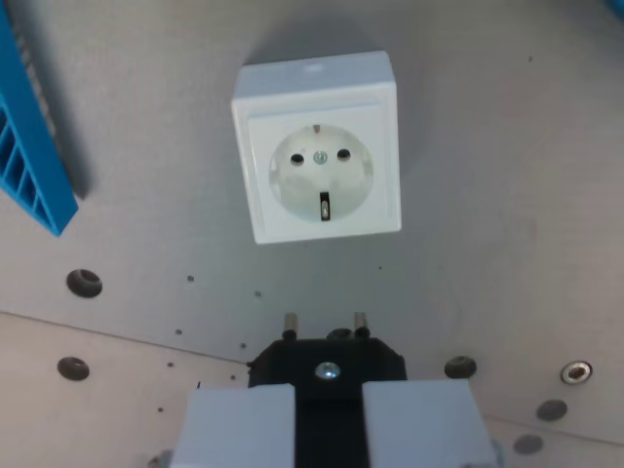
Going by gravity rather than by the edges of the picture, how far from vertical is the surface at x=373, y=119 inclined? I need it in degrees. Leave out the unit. 86
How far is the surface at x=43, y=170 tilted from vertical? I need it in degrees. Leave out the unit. 1
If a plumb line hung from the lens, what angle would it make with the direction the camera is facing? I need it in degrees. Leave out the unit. 29
